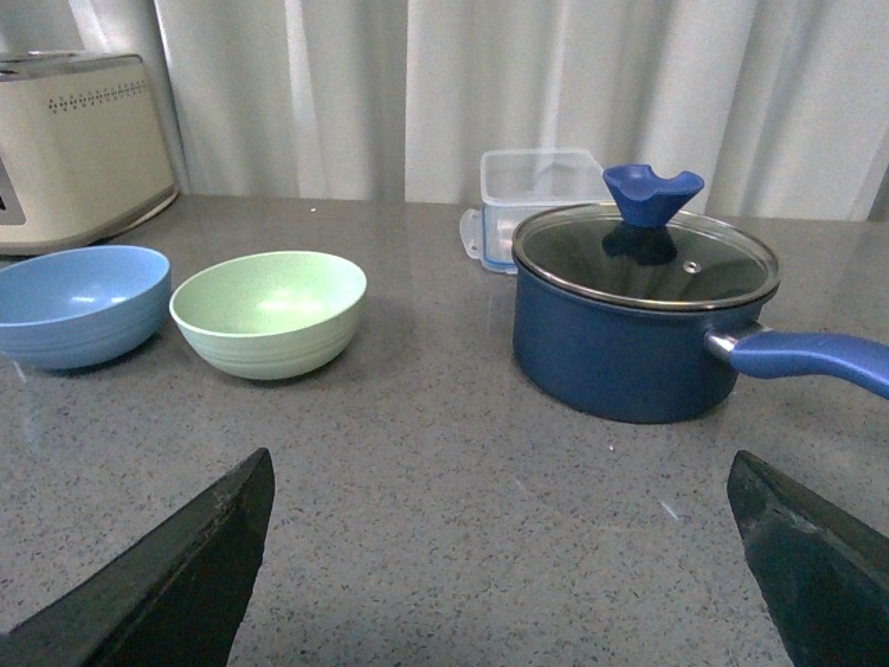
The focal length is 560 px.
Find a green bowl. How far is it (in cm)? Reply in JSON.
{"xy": [271, 310], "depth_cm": 43.3}
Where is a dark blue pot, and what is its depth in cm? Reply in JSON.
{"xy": [641, 327], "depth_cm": 29.7}
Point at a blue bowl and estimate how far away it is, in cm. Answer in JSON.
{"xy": [81, 302], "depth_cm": 44.2}
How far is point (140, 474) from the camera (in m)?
0.306
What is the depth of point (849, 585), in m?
0.074
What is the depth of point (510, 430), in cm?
33.7
